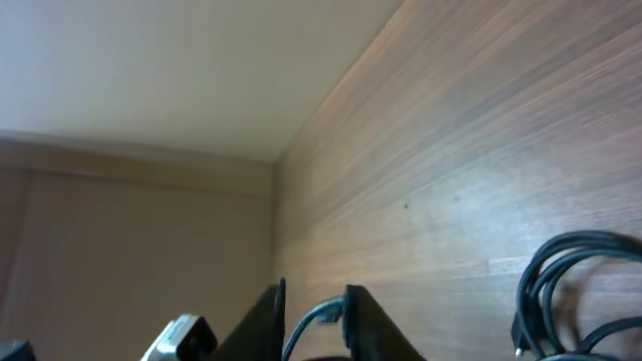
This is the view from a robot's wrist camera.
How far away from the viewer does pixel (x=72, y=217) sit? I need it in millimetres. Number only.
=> 818
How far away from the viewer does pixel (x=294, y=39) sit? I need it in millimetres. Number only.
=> 543
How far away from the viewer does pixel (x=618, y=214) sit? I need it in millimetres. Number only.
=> 217
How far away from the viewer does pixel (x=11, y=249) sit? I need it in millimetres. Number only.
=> 761
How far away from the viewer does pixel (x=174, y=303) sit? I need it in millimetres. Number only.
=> 843
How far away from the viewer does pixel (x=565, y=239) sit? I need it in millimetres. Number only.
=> 241
